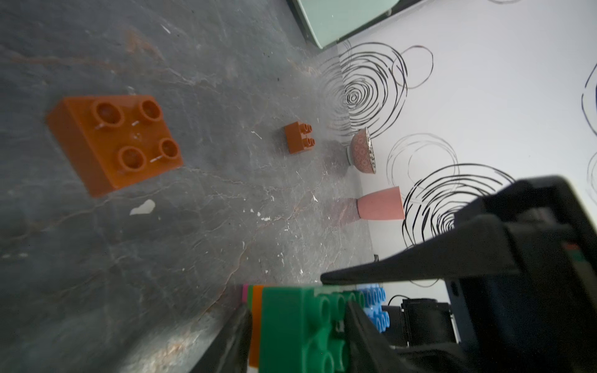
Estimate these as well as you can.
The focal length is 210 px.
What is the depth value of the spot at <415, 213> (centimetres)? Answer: 64.3 centimetres
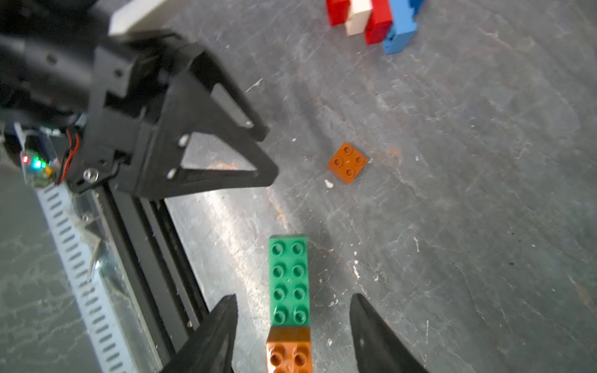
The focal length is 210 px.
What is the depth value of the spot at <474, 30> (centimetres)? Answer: 24.6 centimetres
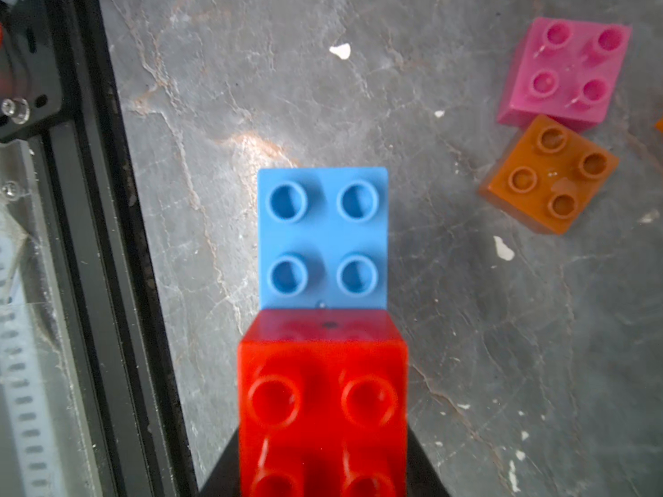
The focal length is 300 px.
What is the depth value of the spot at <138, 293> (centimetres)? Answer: 18.5 centimetres
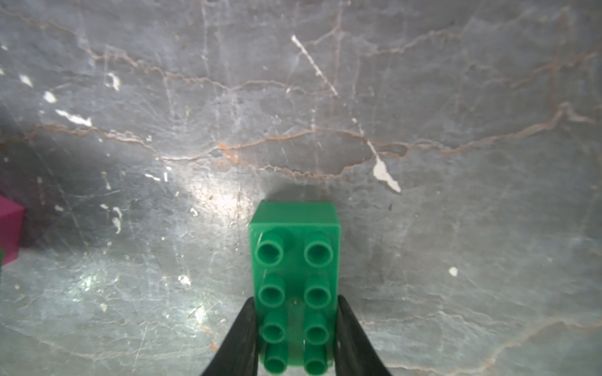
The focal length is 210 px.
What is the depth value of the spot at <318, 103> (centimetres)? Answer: 7.8 centimetres
